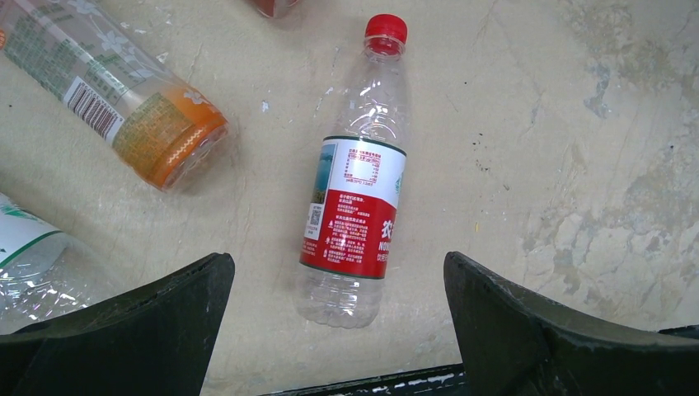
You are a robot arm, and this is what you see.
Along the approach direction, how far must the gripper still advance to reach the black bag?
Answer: Black bag not visible.
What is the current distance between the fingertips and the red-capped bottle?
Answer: 8.6 cm.
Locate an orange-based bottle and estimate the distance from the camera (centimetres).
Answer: (124, 108), 19.9 cm
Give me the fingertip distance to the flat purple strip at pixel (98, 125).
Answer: Flat purple strip not found.
